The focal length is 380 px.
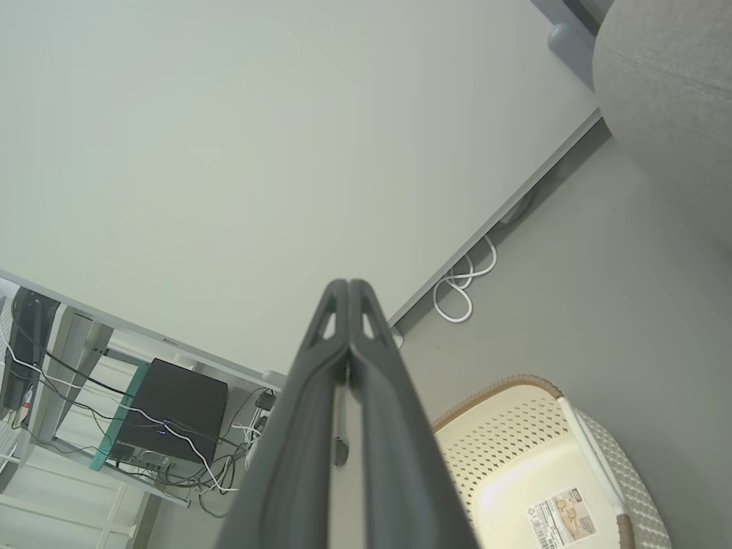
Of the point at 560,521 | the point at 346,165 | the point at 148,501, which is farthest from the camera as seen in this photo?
the point at 148,501

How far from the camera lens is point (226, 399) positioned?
2.115 m

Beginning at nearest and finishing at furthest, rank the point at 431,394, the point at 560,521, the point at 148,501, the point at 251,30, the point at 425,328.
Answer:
1. the point at 560,521
2. the point at 251,30
3. the point at 431,394
4. the point at 425,328
5. the point at 148,501

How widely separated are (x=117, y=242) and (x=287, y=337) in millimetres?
423

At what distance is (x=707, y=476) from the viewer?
0.387 m

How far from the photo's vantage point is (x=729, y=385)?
15.98 inches

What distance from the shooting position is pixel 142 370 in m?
1.791

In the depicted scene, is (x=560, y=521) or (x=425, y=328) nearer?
(x=560, y=521)

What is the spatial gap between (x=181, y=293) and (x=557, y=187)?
825 mm

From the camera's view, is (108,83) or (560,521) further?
(108,83)

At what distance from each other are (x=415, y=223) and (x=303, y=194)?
22.8 cm

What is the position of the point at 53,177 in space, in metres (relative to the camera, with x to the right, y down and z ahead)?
(-0.562, -0.175, 0.630)

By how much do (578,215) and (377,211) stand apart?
0.369 m

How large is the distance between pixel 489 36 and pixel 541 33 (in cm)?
8.3

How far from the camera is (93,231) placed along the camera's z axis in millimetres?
700

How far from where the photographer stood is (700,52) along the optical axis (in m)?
0.226

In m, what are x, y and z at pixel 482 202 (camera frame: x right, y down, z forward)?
(0.227, -0.142, 0.738)

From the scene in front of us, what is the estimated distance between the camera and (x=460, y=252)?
0.805 m

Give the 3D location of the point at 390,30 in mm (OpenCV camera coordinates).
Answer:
(37, -366, 549)

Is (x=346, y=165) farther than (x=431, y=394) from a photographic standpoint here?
No

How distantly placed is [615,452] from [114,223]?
0.856 meters

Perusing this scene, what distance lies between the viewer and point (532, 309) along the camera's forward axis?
0.676 metres

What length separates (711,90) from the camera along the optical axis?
0.219m
